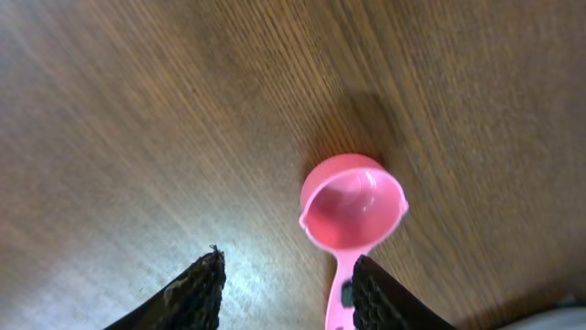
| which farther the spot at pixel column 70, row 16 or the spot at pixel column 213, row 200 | spot at pixel column 213, row 200 |
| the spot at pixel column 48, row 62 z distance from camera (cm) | 11.3 |
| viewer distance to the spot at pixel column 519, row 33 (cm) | 13.2 |
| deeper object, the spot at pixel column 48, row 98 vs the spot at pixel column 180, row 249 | spot at pixel column 180, row 249 |
